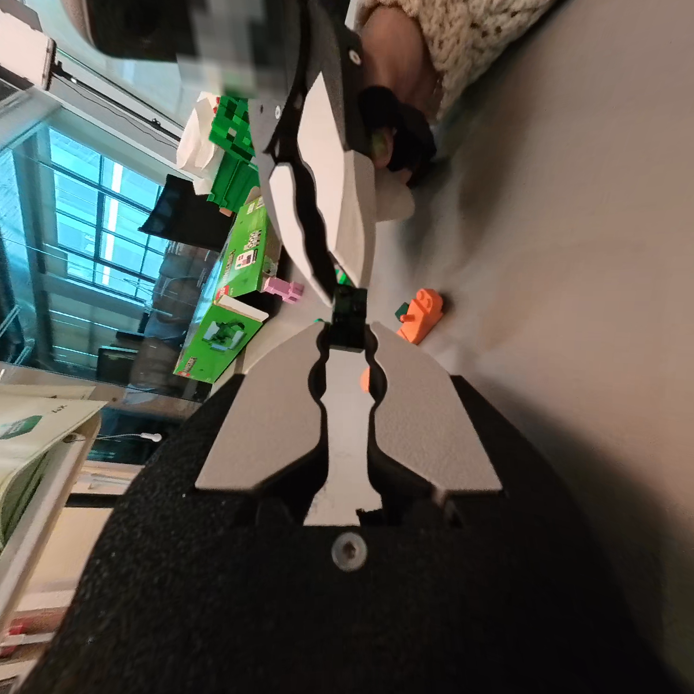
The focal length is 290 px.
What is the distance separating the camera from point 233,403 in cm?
8.3

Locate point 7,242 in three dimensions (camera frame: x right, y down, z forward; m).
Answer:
(-4.319, -1.324, 3.713)

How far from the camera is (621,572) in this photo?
0.259 feet

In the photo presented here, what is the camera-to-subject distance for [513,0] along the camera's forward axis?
0.152 m

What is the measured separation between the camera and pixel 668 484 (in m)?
0.077

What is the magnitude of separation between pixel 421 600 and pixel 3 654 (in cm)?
252.3

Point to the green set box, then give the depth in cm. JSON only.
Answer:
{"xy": [219, 337], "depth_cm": 46.1}

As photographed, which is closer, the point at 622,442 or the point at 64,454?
the point at 622,442

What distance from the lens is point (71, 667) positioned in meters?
0.040

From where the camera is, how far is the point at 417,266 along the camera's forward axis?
0.190m

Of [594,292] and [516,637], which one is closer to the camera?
[516,637]

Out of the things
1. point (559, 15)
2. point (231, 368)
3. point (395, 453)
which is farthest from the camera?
point (231, 368)

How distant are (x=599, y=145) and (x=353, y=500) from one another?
20.3 centimetres

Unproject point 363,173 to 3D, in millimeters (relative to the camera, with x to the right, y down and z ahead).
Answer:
(7, -75, 126)

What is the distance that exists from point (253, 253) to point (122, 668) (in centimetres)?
42.5

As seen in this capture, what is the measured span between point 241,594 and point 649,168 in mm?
167

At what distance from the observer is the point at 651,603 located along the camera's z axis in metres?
0.073

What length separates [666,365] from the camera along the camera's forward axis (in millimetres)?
84
